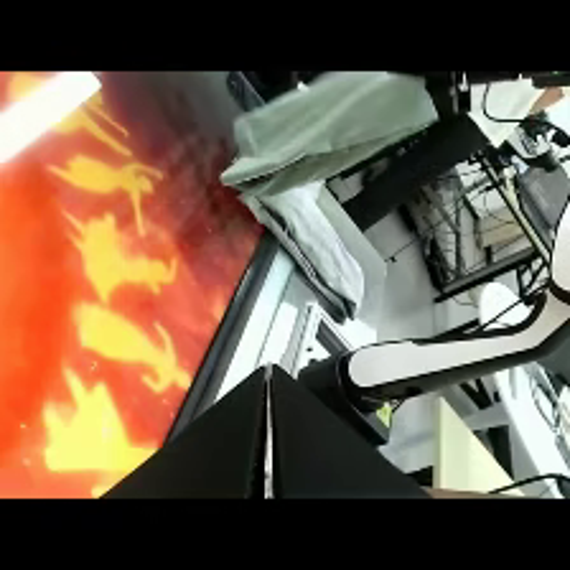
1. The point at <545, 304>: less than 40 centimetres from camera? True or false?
false
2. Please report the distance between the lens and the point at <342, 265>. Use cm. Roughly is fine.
Close to 107 centimetres.
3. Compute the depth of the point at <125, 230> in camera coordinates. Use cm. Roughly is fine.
It's roughly 73 centimetres from the lens.
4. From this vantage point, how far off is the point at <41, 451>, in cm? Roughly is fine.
That's 54 centimetres.
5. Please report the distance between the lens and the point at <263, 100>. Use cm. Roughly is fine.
Close to 117 centimetres.
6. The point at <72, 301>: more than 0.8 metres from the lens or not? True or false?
false
